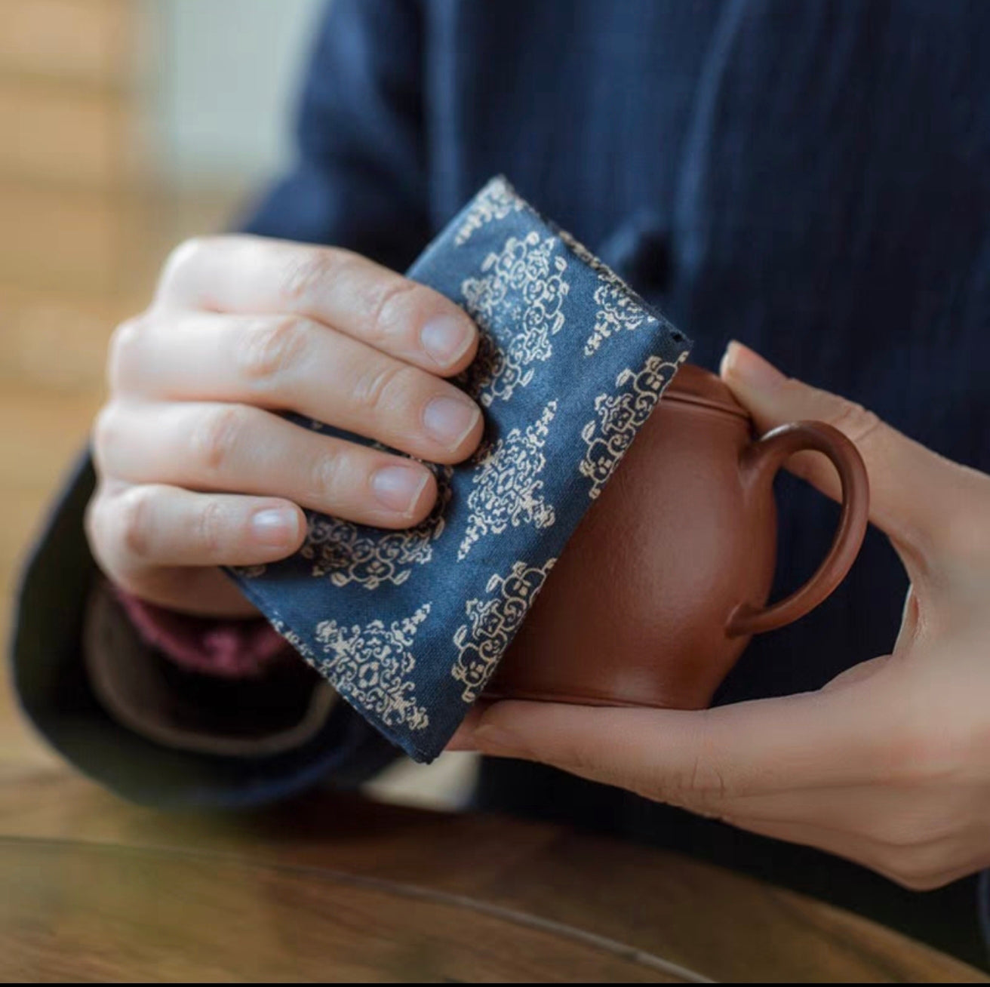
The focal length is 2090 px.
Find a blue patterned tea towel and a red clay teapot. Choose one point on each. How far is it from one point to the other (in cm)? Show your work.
Blue patterned tea towel: at (492, 499), depth ≈ 46.7 cm
Red clay teapot: at (678, 561), depth ≈ 44.7 cm
Difference across the image ≈ 4.2 cm
Depth difference = 46.7 − 44.7 = 2.0 cm
Total distance = √(difference across the image² + depth difference²) = √(4.2² + 2.0²) = 4.7 cm
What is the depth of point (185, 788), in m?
0.625
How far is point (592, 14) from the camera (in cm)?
69.3
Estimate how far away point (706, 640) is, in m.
0.451
